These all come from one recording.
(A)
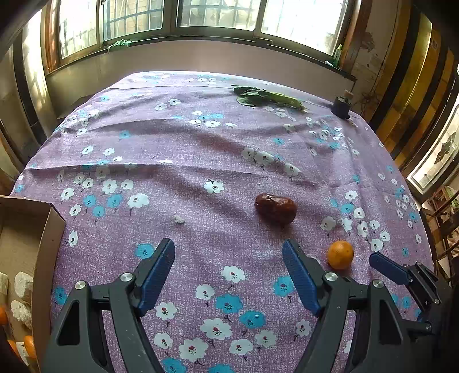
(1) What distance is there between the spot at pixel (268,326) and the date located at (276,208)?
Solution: 12.0 centimeters.
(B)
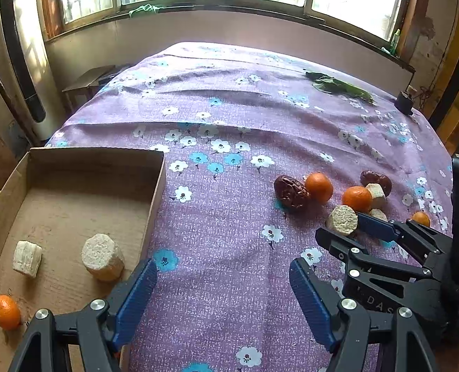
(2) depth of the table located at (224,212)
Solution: 21.0 centimeters.
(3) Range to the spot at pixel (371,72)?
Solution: 96.8 centimeters.
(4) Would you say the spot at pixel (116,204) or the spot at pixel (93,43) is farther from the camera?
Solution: The spot at pixel (93,43).
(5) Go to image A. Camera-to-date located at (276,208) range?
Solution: 17.8 centimeters.
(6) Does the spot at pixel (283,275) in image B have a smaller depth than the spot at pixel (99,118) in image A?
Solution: Yes.
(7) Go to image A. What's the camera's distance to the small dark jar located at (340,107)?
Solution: 41.7 centimeters.
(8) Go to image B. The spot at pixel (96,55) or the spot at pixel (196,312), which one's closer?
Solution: The spot at pixel (196,312).
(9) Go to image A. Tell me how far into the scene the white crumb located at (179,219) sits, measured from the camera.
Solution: 18.0 centimeters.
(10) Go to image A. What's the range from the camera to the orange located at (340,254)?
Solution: 15.4 centimeters.
